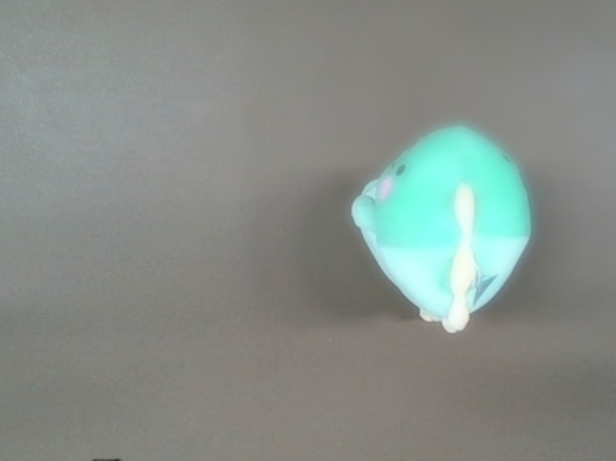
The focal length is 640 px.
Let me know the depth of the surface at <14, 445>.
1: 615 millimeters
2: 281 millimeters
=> 1
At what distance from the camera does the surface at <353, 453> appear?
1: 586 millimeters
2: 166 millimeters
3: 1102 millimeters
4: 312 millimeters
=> 1
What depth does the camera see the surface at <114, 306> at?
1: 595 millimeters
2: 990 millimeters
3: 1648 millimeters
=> 1
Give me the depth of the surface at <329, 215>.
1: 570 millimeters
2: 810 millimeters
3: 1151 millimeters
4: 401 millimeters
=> 1
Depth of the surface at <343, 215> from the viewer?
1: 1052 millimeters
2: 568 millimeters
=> 2
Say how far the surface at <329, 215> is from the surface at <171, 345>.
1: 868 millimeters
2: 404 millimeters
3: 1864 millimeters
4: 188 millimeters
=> 4
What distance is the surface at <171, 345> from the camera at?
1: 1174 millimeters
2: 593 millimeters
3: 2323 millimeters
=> 2
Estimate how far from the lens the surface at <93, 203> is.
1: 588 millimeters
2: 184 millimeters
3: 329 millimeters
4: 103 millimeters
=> 1
